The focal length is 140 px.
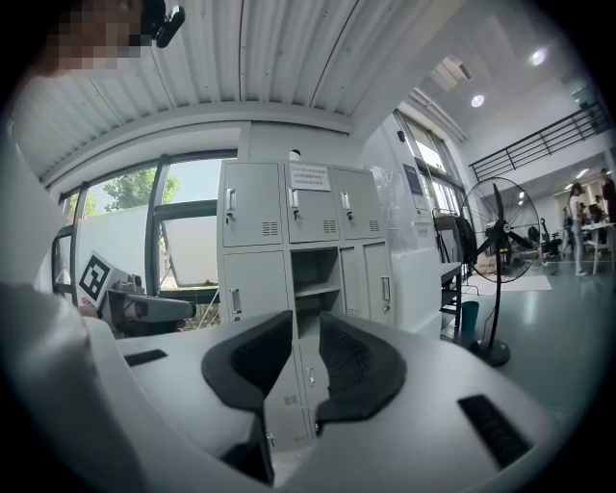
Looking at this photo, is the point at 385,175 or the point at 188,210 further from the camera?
the point at 188,210

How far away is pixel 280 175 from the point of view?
68.7cm

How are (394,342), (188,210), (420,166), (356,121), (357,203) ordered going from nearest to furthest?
(394,342) < (357,203) < (188,210) < (356,121) < (420,166)

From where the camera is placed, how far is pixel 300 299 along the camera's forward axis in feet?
3.29

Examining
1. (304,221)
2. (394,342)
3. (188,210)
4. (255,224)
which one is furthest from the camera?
(188,210)

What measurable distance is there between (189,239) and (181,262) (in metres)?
0.24

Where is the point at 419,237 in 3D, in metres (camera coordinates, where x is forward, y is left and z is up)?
(1.561, -1.413, 0.073)

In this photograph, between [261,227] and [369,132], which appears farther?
[369,132]

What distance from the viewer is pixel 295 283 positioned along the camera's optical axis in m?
0.94

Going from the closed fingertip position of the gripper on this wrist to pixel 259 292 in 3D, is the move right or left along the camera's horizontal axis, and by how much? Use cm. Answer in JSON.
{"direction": "left", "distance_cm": 19.7}

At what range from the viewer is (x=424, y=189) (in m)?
1.74

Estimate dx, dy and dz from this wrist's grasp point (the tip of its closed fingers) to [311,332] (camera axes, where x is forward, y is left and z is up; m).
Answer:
(0.560, -0.030, -0.400)

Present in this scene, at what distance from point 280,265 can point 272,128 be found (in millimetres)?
1412

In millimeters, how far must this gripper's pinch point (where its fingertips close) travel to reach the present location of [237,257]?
560

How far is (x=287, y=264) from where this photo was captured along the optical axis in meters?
0.64

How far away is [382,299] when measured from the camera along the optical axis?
0.54 meters

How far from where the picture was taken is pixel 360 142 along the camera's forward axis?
151.0 centimetres

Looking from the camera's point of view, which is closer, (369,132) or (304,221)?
(304,221)

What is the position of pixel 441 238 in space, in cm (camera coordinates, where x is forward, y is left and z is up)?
(164.4, -192.8, 6.9)

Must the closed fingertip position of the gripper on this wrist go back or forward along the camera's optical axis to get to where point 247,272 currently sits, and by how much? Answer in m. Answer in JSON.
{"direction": "forward", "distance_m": 0.482}

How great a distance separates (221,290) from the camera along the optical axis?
54.6 cm

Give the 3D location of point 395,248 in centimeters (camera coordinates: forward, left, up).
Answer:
(94.3, -63.0, -4.1)

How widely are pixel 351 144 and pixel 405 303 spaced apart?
1.68 metres

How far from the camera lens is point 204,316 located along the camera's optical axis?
103.5 cm

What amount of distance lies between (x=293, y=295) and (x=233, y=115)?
64.43 inches

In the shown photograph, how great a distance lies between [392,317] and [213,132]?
6.450ft

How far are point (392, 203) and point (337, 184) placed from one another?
0.53 meters
